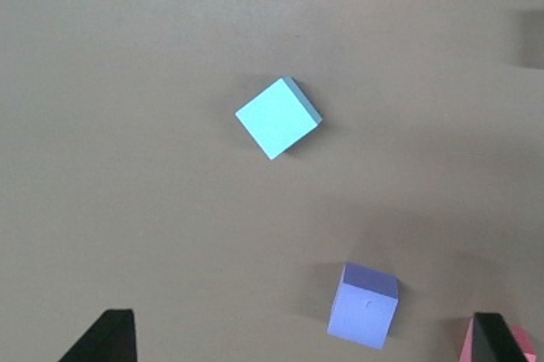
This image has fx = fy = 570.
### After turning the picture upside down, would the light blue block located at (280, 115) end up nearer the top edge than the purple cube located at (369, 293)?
no

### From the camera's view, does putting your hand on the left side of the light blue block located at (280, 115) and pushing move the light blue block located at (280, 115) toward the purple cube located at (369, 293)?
yes

